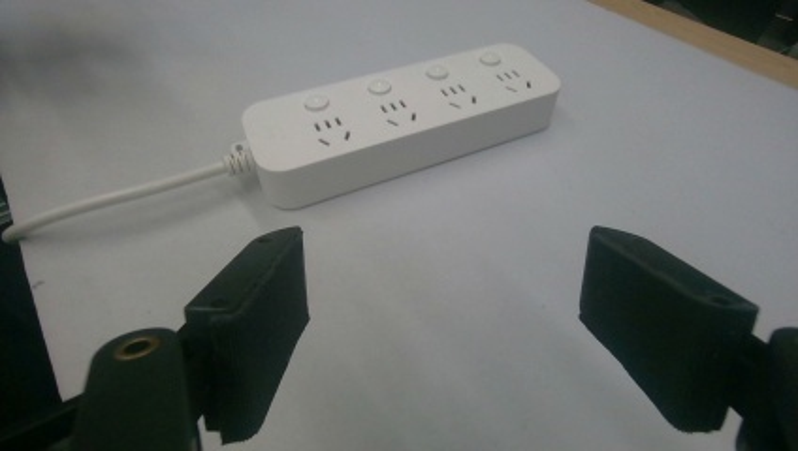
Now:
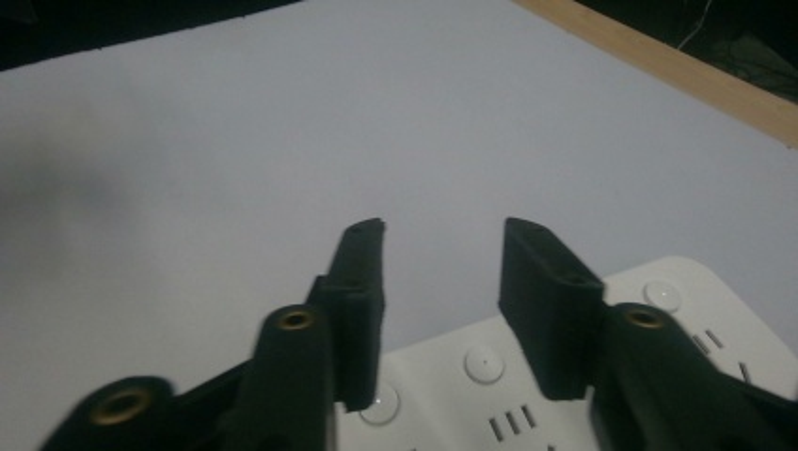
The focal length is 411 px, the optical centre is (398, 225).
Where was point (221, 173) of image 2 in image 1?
[204, 38]
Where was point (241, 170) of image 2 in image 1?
[219, 35]
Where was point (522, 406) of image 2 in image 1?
[399, 100]
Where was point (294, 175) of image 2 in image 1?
[259, 37]
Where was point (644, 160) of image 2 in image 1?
[509, 20]
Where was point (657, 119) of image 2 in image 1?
out of view
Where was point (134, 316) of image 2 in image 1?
[155, 108]
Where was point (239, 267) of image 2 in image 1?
[225, 83]
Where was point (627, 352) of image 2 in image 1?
on the gripper
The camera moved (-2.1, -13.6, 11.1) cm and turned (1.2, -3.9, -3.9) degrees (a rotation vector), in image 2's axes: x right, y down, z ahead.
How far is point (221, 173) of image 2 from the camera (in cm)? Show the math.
Same point in image 1: (204, 38)
Lens distortion: small
With the camera's turn undone = (204, 38) rotated by (-1.2, 3.9, 3.9) degrees = (251, 42)
Disparity in y = 42 - 173 = -131 px
Pixels from centre = 42 - 225 = -183 px
Depth = (focal length · move down - pixels from centre · move ahead) / disparity = (411 · (-13.6) - (-183) · 11.1) / (-131) = (-5589.6 - (-2031.3)) / (-131) = -3558.3 / (-131) = 27.2 cm
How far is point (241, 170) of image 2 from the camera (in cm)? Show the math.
Same point in image 1: (219, 35)
Lens distortion: small
With the camera's turn undone = (219, 35) rotated by (-1.2, 3.9, 3.9) degrees = (265, 40)
Disparity in y = 40 - 170 = -130 px
Pixels from centre = 40 - 225 = -185 px
Depth = (focal length · move down - pixels from centre · move ahead) / disparity = (411 · (-13.6) - (-185) · 11.1) / (-130) = (-5589.6 - (-2053.5)) / (-130) = -3536.1 / (-130) = 27.2 cm
